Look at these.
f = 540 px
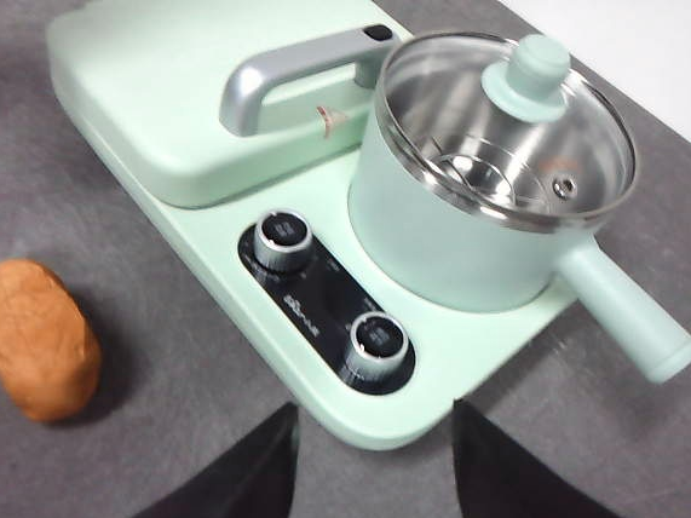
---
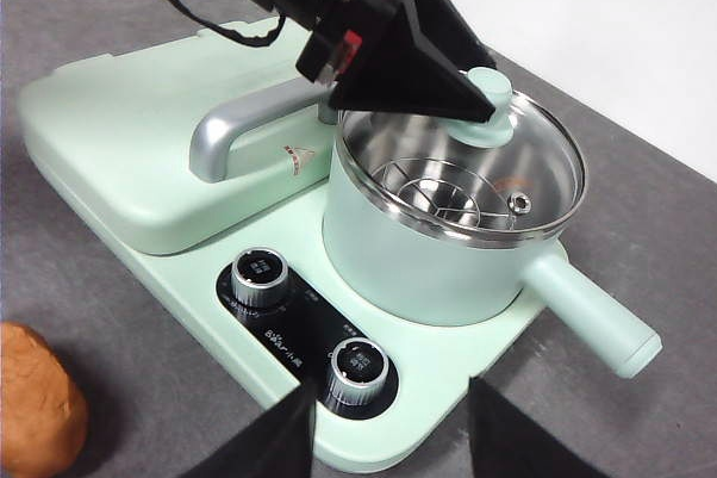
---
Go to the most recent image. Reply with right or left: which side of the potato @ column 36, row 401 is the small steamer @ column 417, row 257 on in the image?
right

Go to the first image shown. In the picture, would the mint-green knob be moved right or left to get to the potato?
left

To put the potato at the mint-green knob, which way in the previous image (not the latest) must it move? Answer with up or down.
up

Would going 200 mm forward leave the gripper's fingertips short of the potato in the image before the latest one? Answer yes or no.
no

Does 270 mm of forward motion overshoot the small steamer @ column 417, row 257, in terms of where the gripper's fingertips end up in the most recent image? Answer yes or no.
yes

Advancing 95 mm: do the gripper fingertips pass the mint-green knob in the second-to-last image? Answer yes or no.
no

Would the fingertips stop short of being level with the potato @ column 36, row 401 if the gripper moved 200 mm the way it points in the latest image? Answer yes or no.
no

